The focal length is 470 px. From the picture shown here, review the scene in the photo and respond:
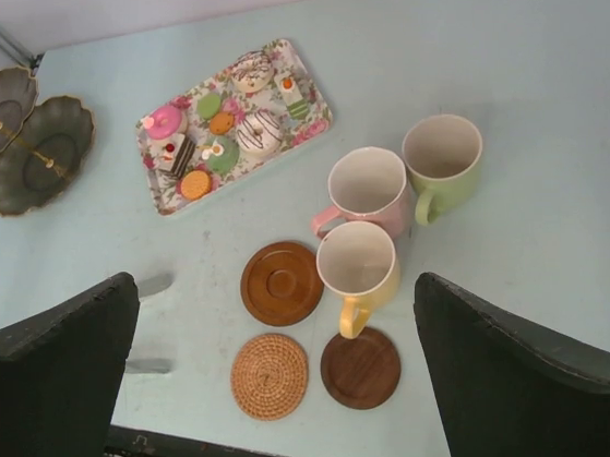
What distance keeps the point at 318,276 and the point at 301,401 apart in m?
0.148

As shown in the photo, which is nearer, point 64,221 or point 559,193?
point 559,193

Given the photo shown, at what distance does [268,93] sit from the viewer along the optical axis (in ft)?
2.410

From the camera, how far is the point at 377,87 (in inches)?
26.88

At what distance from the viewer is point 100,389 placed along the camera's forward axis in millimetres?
116

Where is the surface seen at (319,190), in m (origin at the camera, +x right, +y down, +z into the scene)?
(0.018, -0.052, 0.645)

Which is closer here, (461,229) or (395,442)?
(395,442)

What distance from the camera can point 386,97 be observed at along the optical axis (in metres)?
0.672

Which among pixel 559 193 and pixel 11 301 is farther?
pixel 11 301

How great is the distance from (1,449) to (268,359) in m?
0.507

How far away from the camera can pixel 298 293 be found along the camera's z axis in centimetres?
58.6

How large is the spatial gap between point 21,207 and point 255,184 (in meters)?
0.428

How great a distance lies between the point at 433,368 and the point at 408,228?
0.463 meters

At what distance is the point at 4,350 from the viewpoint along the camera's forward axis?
0.266ft

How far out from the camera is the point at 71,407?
100 millimetres

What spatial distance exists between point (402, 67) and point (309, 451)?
0.524 metres

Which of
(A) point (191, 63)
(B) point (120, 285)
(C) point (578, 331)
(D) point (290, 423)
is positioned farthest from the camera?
(A) point (191, 63)

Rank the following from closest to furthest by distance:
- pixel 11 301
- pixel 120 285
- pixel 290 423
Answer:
pixel 120 285 → pixel 290 423 → pixel 11 301

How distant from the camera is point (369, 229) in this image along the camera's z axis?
1.620ft

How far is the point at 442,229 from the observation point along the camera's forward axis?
1.882 feet

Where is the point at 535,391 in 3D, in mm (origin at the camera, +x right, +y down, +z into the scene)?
(39, 27, 81)

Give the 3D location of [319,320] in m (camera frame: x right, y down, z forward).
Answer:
(0.016, 0.111, 0.573)

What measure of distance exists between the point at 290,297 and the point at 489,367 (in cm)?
49.6
